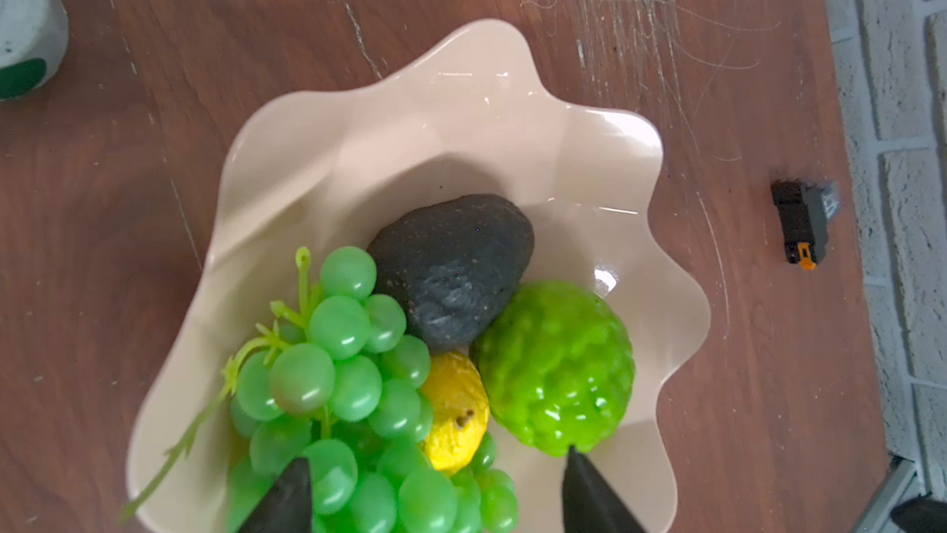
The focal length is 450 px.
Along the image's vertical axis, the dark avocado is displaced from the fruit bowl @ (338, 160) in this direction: down.
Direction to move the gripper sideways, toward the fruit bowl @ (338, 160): left.
